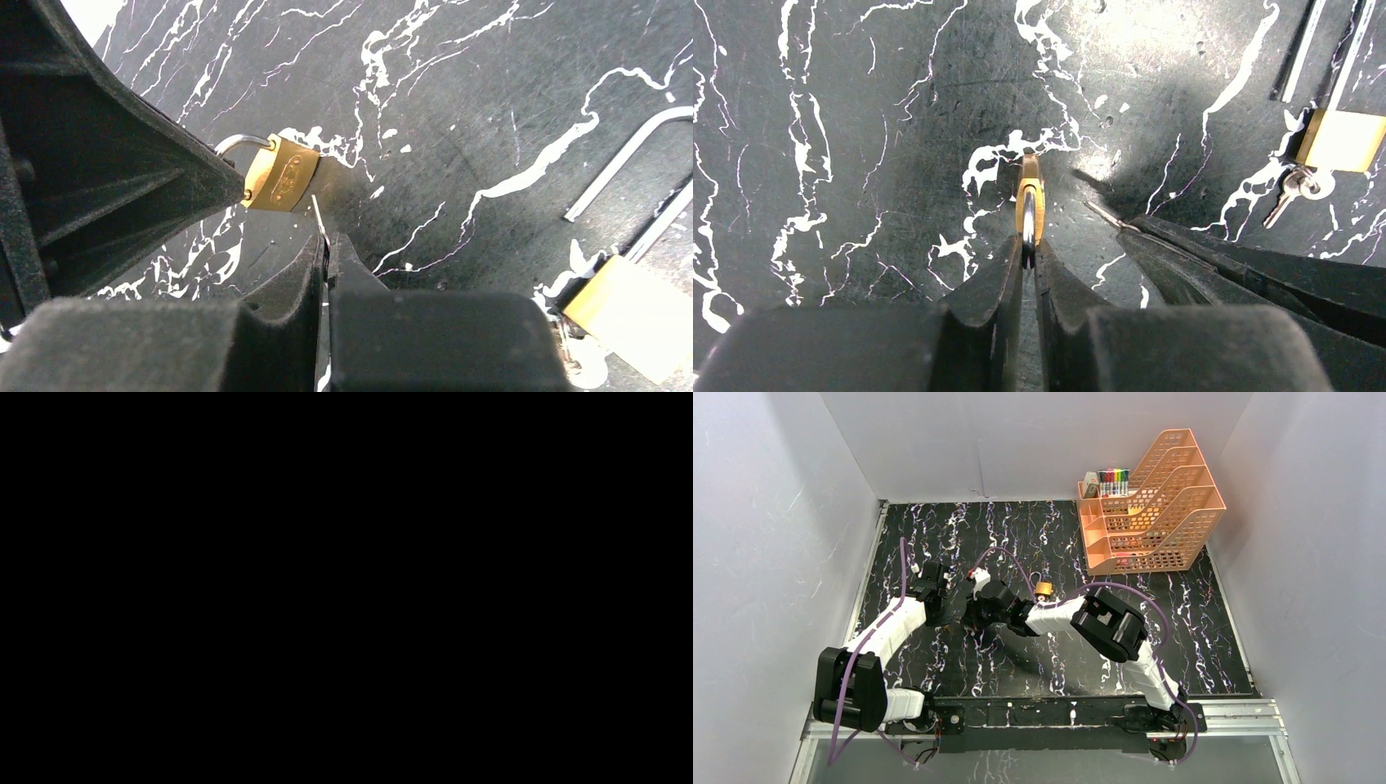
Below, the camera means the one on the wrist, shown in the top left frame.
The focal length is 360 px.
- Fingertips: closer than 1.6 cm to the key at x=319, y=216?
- No
